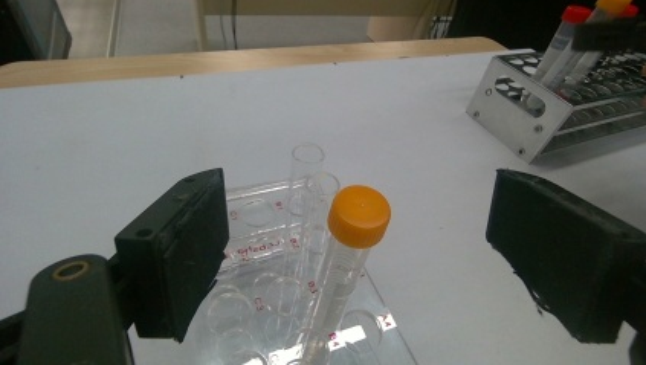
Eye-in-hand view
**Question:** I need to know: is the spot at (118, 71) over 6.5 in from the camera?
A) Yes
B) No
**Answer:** A

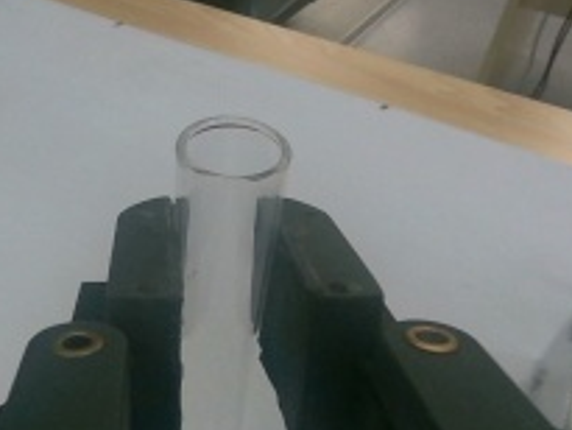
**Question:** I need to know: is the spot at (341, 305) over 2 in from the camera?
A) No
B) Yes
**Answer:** B

